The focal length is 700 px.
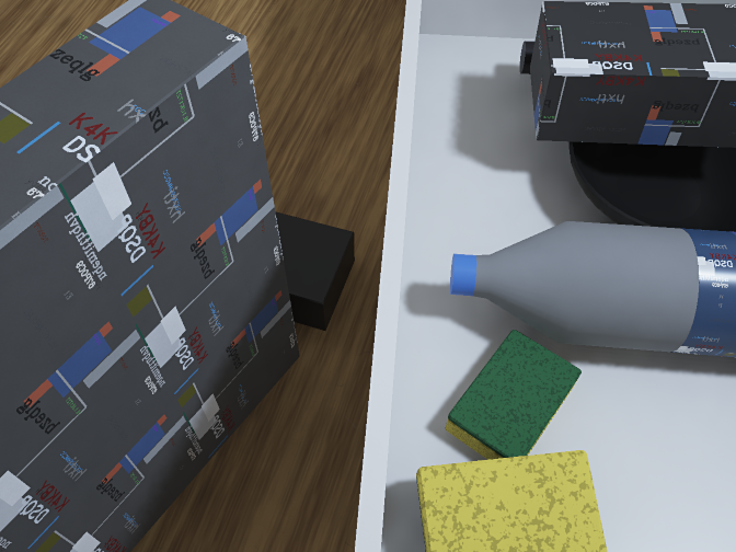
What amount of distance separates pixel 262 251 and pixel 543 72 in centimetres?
29.7

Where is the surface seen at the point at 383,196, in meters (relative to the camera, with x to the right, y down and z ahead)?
(0.014, -0.070, 0.616)

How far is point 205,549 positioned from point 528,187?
0.391m

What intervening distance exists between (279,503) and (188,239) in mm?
220

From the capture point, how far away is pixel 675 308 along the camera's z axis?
0.464 m

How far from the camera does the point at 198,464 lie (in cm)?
46.9

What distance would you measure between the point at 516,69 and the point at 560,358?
33.8cm

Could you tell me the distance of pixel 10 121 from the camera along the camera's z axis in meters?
0.260

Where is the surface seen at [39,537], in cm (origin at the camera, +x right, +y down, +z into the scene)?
(-16.5, 13.2, 34.7)

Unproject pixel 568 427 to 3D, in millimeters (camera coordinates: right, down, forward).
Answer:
(140, 106, 493)

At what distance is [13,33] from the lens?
0.745 meters

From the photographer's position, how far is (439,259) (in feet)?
1.884

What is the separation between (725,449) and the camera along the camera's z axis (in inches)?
19.10

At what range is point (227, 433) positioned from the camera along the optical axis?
483mm

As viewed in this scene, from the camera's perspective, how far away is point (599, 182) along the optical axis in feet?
2.005

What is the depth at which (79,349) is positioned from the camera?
0.299 meters

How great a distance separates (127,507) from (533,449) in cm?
26.7
